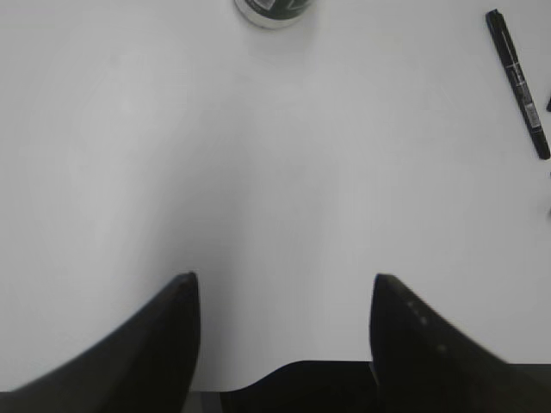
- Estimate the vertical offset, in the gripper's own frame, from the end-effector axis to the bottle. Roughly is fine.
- 85 mm up
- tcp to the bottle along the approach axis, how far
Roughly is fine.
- 209 mm
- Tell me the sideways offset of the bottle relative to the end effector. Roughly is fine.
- 12 mm left
